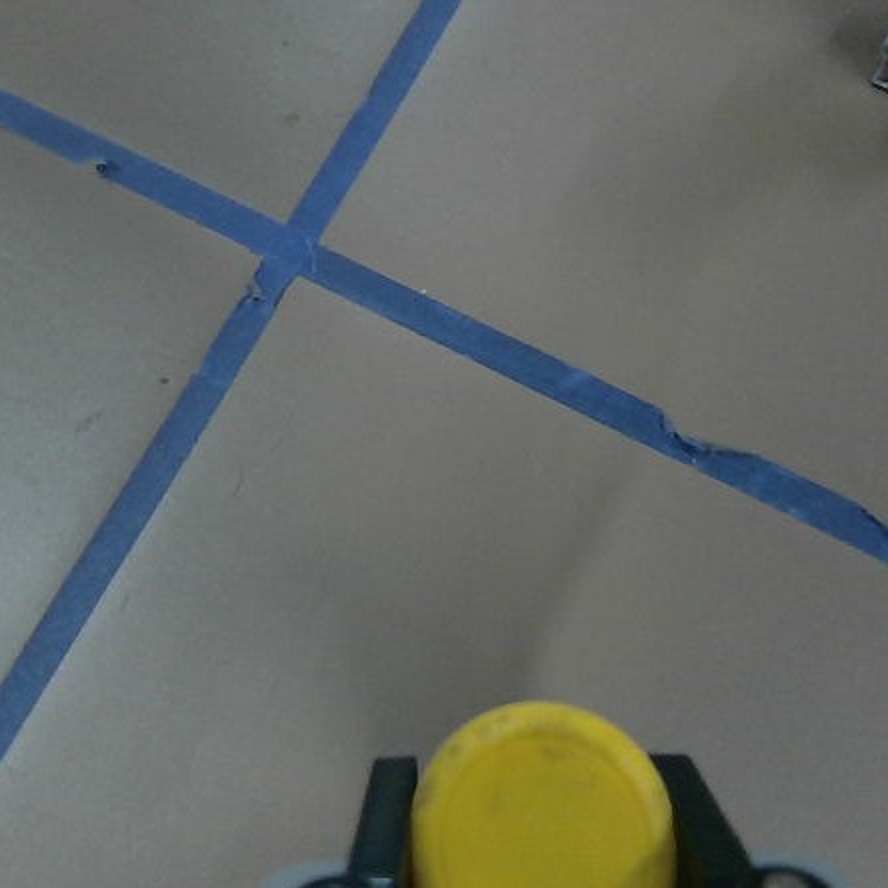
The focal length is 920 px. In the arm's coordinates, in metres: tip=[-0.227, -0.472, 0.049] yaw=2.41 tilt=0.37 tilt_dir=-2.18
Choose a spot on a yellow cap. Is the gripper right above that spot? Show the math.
Yellow cap: at (543, 825)
Where the gripper would land: (532, 821)
Offset right in the picture ≈ 0.001 m
Offset up in the picture ≈ 0.002 m
Picture right, in the arm's axes = (cos(yaw), sin(yaw)) = (cos(2.41), sin(2.41)) = (-0.744, 0.668)
Picture up, in the arm's axes = (-sin(yaw), cos(yaw)) = (-0.668, -0.744)
Move = offset right · picture right + offset up · picture up = 0.001 · (-0.744, 0.668) + 0.002 · (-0.668, -0.744) = (-0.002, -0.001) m
Target = tip + move = (-0.227, -0.472) + (-0.002, -0.001) = (-0.229, -0.473) m
Distance to move = √((-0.002)² + (-0.001)²) = 0.002 m
Lined up (within 0.02 m)? 0.002 < 0.02, so yes
